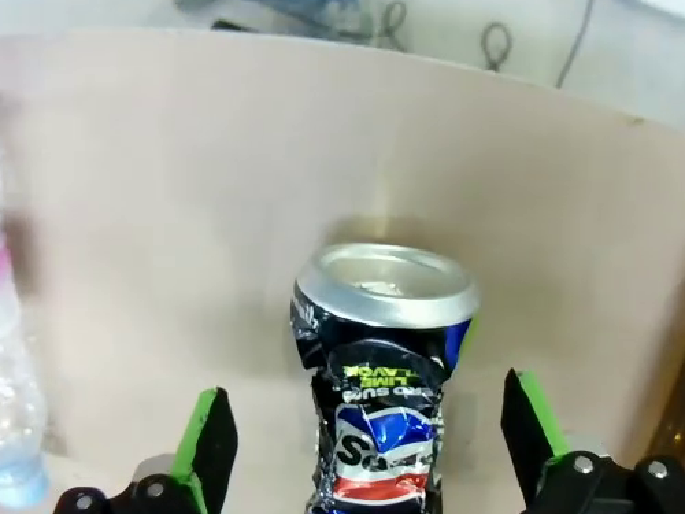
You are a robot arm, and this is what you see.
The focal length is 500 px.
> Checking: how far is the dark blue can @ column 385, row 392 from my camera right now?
approx. 119 millimetres
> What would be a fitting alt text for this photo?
A crumpled soda can stands between two black and green gripper fingers on a pale surface.
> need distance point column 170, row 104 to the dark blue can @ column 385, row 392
approx. 101 millimetres
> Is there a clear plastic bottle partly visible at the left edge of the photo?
Yes, there is.
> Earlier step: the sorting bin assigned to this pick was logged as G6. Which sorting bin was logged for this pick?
Bin G6.
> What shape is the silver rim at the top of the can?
The rim is round.
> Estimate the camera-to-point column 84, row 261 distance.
approx. 157 millimetres
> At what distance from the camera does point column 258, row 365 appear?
approx. 163 millimetres
